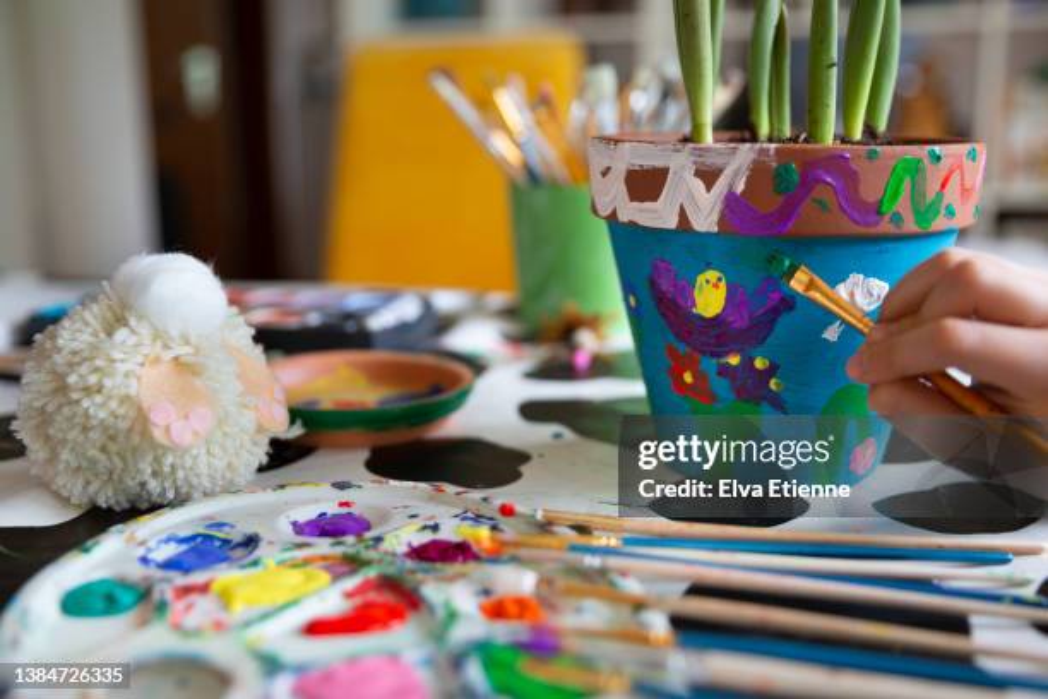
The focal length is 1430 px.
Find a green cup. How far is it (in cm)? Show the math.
Pixel: (562, 259)
Edges: (538, 185), (608, 334)
Span in pixels = sqrt((608 - 538)**2 + (334 - 185)**2) = 165 px
Physical span ~ 9.0 cm
Distance from the camera = focal length * physical span / span in pixels = 1430 * 9.0 / 165 = 78.0 cm
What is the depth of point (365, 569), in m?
0.444
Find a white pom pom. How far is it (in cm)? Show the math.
Pixel: (172, 293)
Edges: (117, 271), (225, 314)
Span in pixels = sqrt((225 - 117)**2 + (314 - 271)**2) = 116 px
Physical span ~ 4.1 cm
Distance from the camera = focal length * physical span / span in pixels = 1430 * 4.1 / 116 = 50.5 cm
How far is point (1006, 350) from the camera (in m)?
0.453
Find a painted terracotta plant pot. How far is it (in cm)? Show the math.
Pixel: (733, 283)
Edges: (627, 304), (976, 208)
Span in pixels = sqrt((976 - 627)**2 + (304 - 208)**2) = 362 px
Physical span ~ 12.6 cm
Distance from the camera = focal length * physical span / span in pixels = 1430 * 12.6 / 362 = 49.8 cm
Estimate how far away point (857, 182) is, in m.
0.474
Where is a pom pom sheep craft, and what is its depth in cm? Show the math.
Pixel: (149, 391)
Edges: (29, 456), (249, 336)
Span in pixels = sqrt((249 - 29)**2 + (456 - 336)**2) = 251 px
Physical span ~ 8.8 cm
Distance from the camera = focal length * physical span / span in pixels = 1430 * 8.8 / 251 = 50.1 cm
